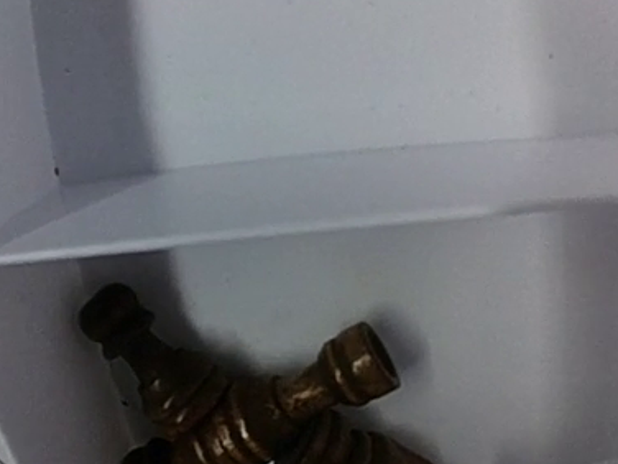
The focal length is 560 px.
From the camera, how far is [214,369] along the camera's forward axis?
0.324ft

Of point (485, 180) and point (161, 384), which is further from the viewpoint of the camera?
point (161, 384)

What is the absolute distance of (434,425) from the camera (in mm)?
108

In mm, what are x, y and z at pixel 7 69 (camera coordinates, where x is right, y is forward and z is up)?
(-45, 73, 24)

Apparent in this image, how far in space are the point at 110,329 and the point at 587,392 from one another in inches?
3.81

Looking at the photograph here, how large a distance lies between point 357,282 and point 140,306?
38 mm

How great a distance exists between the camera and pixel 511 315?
0.100m

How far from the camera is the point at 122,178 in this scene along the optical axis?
0.089 m

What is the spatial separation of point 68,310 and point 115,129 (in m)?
0.031

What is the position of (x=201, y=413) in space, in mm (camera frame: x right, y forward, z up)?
(-19, 95, -32)

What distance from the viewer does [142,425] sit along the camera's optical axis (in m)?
0.106

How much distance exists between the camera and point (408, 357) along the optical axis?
0.335 ft

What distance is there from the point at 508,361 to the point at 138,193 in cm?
7.5

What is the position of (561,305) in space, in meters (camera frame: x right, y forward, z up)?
(0.048, 0.099, -0.014)

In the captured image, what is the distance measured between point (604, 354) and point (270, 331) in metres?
0.069

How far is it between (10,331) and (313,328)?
0.051 meters

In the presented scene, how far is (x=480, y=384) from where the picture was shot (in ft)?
0.344

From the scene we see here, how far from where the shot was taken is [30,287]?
7.7 centimetres

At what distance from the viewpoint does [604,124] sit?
88mm

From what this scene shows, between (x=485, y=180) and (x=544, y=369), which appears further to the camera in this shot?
(x=544, y=369)
